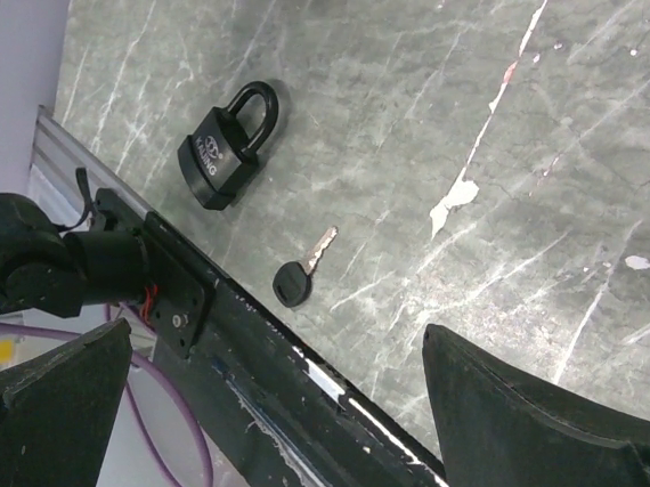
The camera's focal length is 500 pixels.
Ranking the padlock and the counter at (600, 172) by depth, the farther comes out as the padlock.
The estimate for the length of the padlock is 8.9 cm.
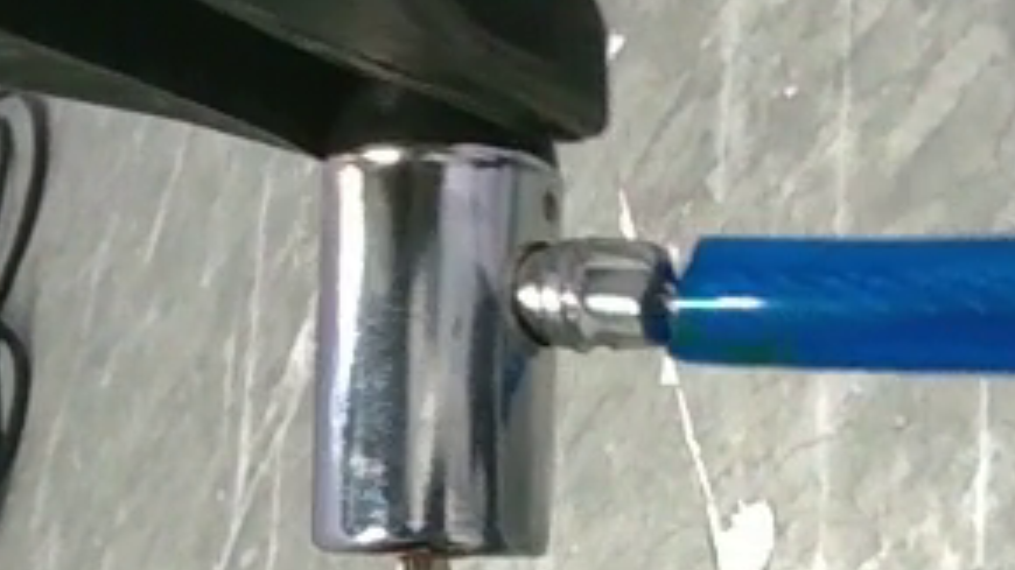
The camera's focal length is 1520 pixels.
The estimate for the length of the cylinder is 3.8 cm.
